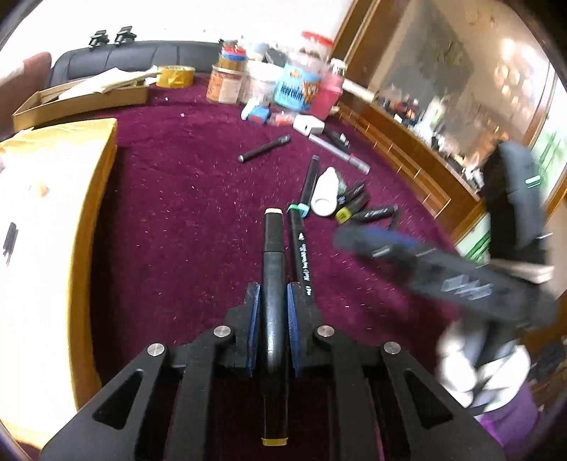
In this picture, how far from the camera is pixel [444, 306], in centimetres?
23 cm.
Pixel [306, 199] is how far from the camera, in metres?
0.25 m.
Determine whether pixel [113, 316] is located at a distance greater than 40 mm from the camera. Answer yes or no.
Yes.
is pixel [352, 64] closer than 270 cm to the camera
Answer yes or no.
Yes.
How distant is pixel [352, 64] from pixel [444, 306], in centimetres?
158 cm.
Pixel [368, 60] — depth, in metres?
1.08 m.
